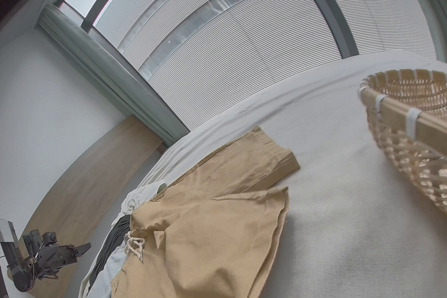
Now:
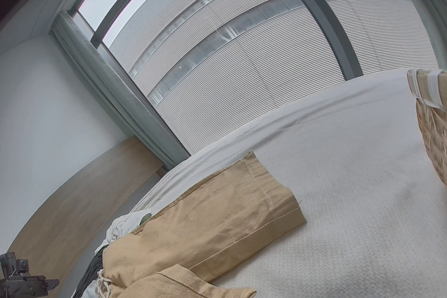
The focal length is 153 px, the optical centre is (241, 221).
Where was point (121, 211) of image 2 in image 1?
[129, 188]
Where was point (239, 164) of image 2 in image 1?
[249, 135]
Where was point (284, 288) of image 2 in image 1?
[290, 199]
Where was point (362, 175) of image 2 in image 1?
[336, 141]
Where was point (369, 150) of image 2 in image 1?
[344, 125]
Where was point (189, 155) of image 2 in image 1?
[188, 130]
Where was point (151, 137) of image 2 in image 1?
[150, 115]
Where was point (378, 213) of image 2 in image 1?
[341, 160]
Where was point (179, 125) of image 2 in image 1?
[177, 101]
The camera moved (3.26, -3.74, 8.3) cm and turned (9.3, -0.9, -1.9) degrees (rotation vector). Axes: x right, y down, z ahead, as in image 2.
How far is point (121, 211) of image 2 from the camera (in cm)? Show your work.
Match in image 1: (129, 188)
Lens distortion: too large to triangulate
Depth: about 93.0 cm
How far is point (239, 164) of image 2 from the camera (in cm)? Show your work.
Match in image 1: (249, 135)
Lens distortion: too large to triangulate
Depth: about 28.4 cm
